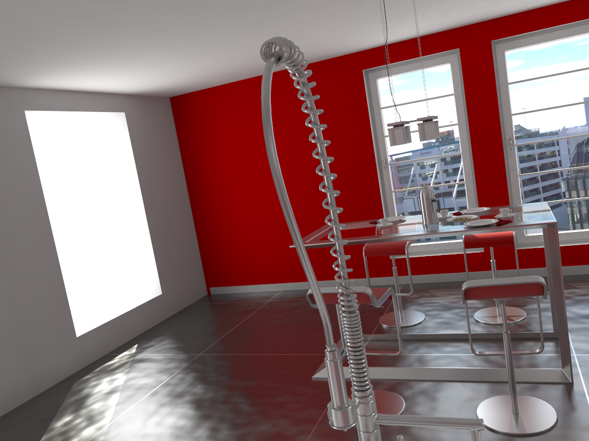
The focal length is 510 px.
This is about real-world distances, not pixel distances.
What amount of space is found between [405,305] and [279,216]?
194cm

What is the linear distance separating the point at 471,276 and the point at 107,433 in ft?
12.5

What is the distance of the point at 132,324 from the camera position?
5422 millimetres

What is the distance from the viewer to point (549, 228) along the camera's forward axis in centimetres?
303

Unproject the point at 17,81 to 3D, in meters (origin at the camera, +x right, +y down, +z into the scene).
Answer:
(-2.29, -1.15, 4.21)

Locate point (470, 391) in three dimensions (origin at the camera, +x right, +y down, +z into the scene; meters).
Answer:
(1.10, 1.07, 3.18)

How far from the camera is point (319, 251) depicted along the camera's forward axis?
607cm

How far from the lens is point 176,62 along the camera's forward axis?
4.51m

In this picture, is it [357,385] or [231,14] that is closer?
[357,385]

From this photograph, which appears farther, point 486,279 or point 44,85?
point 44,85

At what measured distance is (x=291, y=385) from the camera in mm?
3689

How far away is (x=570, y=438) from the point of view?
8.42 ft

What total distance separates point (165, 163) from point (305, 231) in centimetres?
190

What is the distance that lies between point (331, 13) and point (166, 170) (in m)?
3.23

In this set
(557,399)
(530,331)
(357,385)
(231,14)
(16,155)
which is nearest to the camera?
(357,385)

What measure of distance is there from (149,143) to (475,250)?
12.8ft

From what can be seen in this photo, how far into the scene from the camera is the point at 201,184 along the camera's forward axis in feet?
21.4

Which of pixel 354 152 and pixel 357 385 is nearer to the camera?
pixel 357 385

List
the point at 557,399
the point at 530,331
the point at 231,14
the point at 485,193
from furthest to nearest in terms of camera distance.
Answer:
the point at 485,193
the point at 530,331
the point at 231,14
the point at 557,399

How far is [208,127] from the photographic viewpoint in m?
6.32

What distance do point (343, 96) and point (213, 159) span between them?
1832 mm

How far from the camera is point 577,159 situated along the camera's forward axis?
4996mm

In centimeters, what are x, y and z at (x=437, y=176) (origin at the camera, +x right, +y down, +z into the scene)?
(155, -48, 552)
